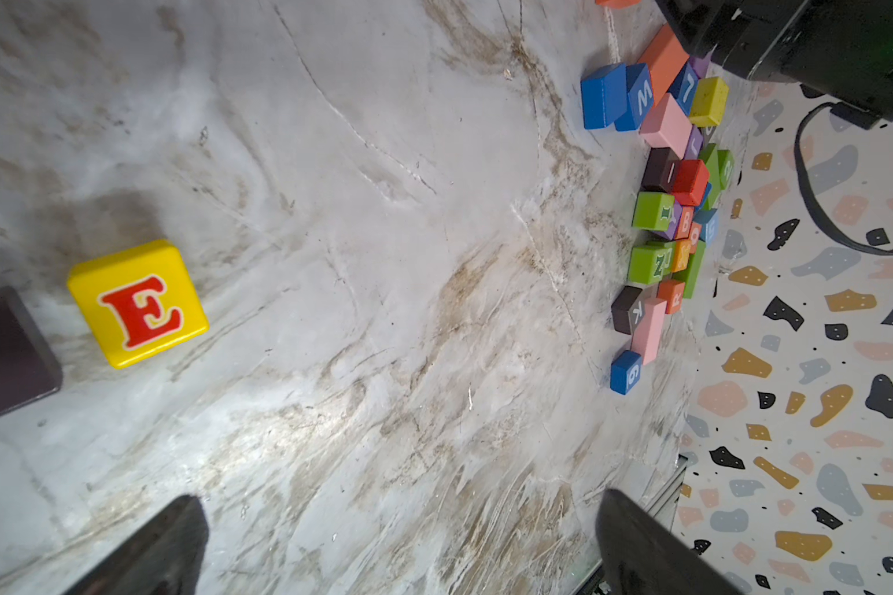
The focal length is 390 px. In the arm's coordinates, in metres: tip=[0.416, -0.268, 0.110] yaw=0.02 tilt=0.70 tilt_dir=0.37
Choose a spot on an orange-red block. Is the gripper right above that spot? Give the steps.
Orange-red block: at (671, 294)
Where the gripper would land: (268, 376)
Error right in the picture ≈ 0.400 m
Error up in the picture ≈ -0.027 m (measured in the arm's xy plane; from this camera angle, the point appears above the landing spot)
Picture right, in the arm's axes = (cos(yaw), sin(yaw)) = (cos(0.02), sin(0.02)) = (1.000, 0.020)
Picture up, in the arm's axes = (-sin(yaw), cos(yaw)) = (-0.020, 1.000)
Move = error right × picture right + error up × picture up = 0.400 × (1.000, 0.020) + (-0.027) × (-0.020, 1.000) = (0.401, -0.019) m
Goal = tip + move = (0.416, -0.268) + (0.401, -0.019) = (0.817, -0.287) m
Distance to move = √(0.401² + (-0.019)²) = 0.401 m
Lined up (within 0.02 m)? 0.401 ≥ 0.02, so no
